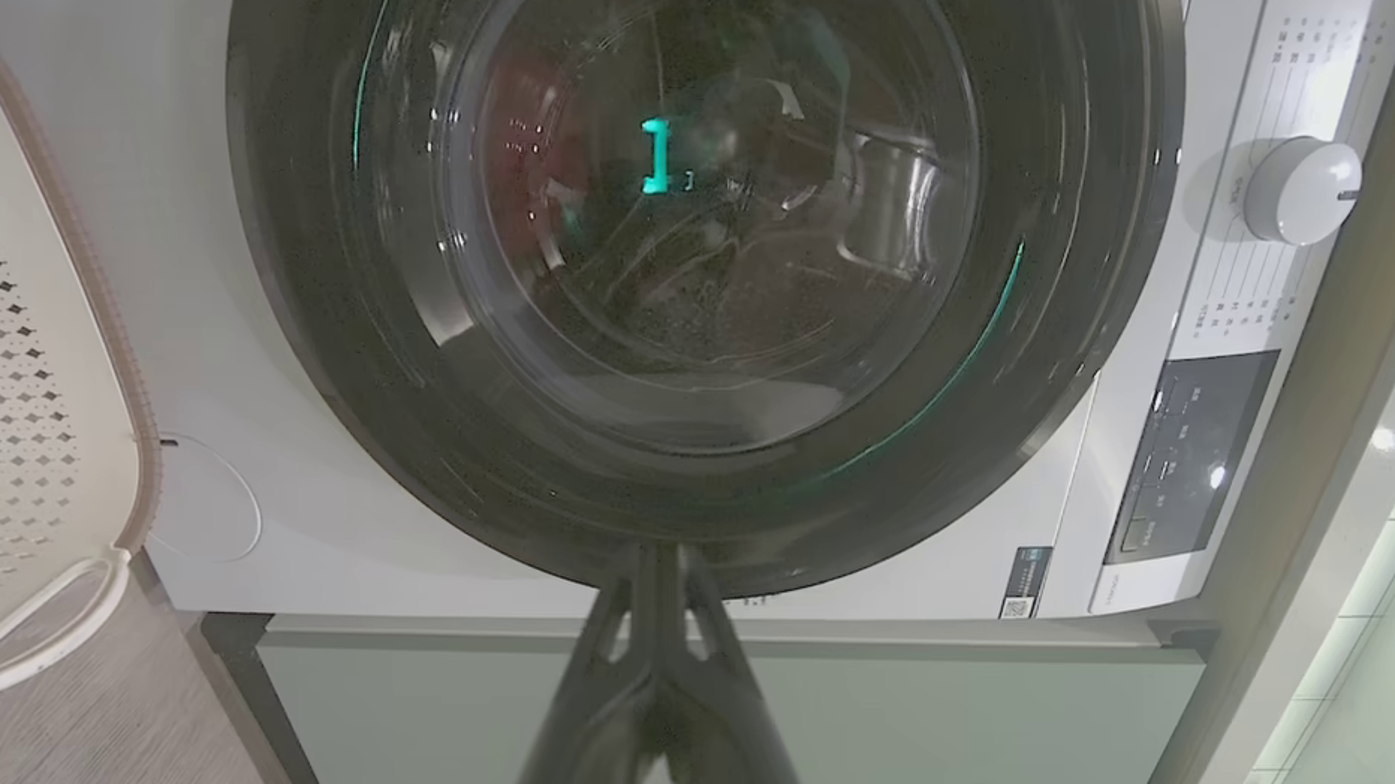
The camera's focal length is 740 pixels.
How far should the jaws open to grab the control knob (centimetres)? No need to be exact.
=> 6 centimeters
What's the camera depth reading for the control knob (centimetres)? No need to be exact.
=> 38 centimeters
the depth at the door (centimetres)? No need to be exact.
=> 39 centimeters
